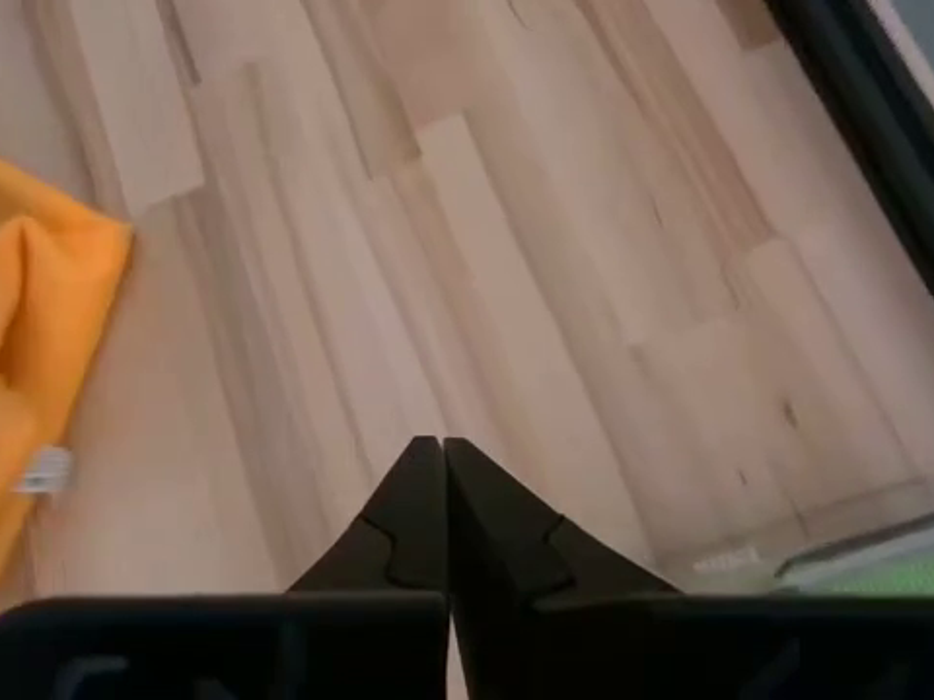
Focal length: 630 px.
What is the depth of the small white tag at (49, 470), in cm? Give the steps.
Physical size ≈ 2.3 cm
Endpoints: (35, 493), (63, 448)
Apparent size = √((63 − 35)² + (493 − 448)²) = 53 px
Distance from the camera = focal length × physical size ÷ apparent size = 630 × 2.3 ÷ 53 = 27.3 cm
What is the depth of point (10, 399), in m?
0.278
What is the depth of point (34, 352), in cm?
28.2
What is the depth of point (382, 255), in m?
0.276
